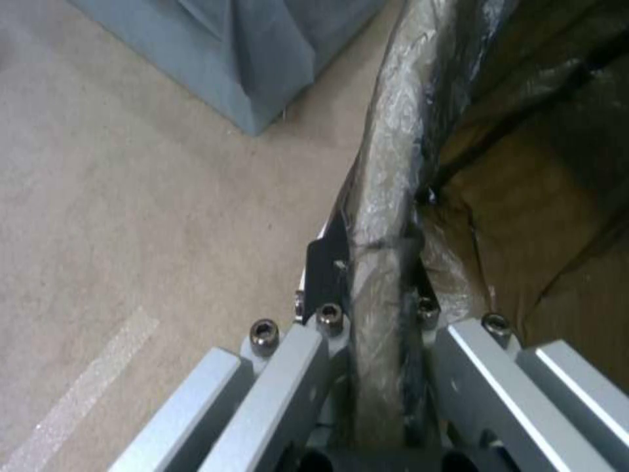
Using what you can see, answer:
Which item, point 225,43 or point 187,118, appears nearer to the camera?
point 225,43

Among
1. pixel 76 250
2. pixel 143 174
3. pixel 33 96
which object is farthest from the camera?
pixel 33 96

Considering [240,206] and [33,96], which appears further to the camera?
[33,96]

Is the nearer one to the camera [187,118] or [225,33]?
[225,33]

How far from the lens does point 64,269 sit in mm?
550

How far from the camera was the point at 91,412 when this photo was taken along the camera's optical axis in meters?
0.449

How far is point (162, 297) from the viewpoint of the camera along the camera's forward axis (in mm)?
530

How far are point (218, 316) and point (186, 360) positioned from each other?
0.067m

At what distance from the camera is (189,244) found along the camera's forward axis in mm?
575

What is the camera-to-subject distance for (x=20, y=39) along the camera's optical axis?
0.839 m

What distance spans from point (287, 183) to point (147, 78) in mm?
436

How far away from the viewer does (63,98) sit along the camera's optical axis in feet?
2.436

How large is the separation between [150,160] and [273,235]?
0.302 meters

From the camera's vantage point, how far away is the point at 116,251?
0.567 metres

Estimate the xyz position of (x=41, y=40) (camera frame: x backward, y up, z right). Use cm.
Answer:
(-83.7, 39.6, -72.6)

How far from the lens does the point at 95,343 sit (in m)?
0.494

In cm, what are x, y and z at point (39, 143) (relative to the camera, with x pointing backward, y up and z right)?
(-68.0, 15.7, -59.4)

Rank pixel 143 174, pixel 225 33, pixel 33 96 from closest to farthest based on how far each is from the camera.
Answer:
1. pixel 225 33
2. pixel 143 174
3. pixel 33 96

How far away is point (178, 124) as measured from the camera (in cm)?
70.9

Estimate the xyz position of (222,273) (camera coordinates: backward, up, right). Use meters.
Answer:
(-0.551, -0.043, -0.160)

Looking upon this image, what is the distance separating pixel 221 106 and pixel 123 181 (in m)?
0.230

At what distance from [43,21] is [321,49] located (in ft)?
2.689

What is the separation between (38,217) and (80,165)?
4.22 inches
